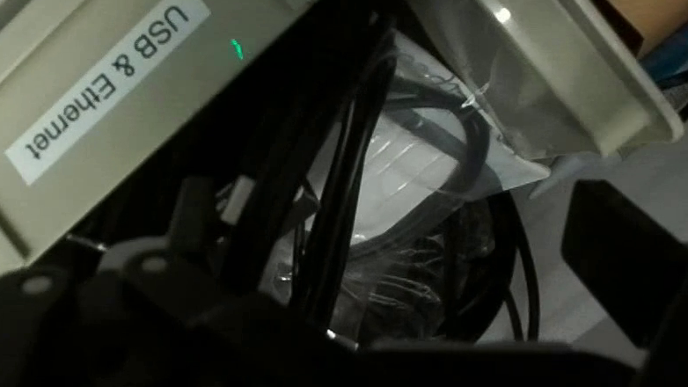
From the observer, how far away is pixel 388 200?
1.075ft

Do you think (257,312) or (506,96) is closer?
(257,312)

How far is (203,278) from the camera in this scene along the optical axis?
10.7 cm

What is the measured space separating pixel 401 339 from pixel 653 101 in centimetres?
20.0

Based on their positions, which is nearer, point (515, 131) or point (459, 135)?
point (515, 131)

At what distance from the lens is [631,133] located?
0.657 feet

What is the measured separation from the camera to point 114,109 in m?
0.17

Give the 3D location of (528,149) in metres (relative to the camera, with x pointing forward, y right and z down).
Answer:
(0.281, 0.077, -0.019)

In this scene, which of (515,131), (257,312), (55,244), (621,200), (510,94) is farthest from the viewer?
(515,131)

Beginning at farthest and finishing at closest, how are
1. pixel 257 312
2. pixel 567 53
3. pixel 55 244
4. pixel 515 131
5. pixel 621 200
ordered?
pixel 515 131 → pixel 567 53 → pixel 55 244 → pixel 621 200 → pixel 257 312

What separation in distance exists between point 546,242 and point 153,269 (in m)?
0.33

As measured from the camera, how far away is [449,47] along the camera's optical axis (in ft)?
0.82

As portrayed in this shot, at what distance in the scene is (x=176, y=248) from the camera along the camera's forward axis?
4.62 inches

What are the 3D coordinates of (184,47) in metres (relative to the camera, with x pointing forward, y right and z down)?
(0.168, -0.043, -0.039)

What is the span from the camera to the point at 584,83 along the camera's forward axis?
0.644 feet

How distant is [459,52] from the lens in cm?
24.2

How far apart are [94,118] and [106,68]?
1.4 cm

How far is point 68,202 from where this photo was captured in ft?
0.55

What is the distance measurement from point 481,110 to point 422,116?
0.083ft

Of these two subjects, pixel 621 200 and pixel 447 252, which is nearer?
pixel 621 200

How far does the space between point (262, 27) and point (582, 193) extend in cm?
8.8

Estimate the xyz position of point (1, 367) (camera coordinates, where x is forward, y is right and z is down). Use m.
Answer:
(0.083, -0.046, 0.023)

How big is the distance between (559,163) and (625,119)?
17.4 cm
